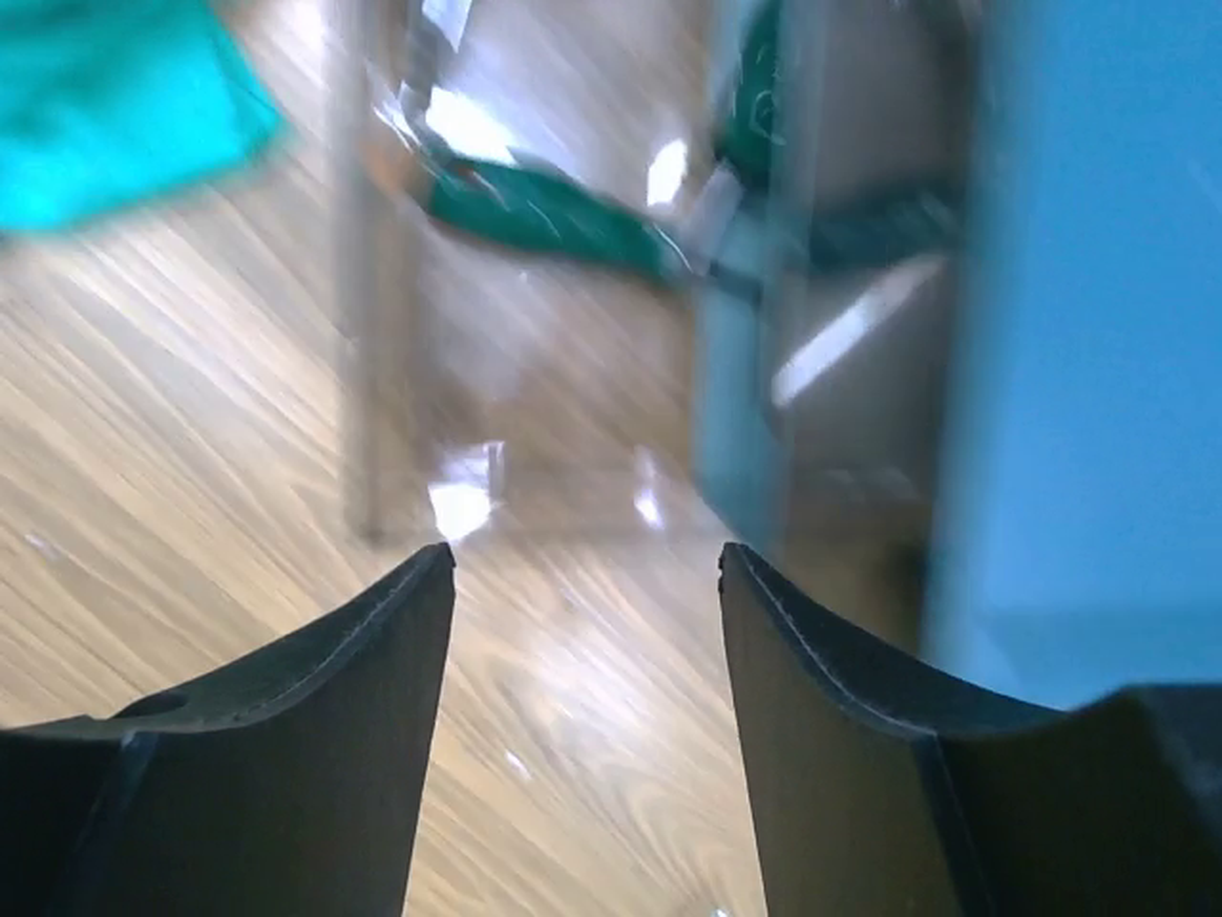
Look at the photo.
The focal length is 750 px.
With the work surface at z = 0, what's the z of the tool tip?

The tips are 4.5 inches up.

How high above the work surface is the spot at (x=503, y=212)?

Its height is 0.7 inches.

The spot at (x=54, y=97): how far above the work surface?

Its height is 0.6 inches.

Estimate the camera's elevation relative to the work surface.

The camera is at 10.0 inches.

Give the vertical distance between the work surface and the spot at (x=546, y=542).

Its height is 0.0 inches.

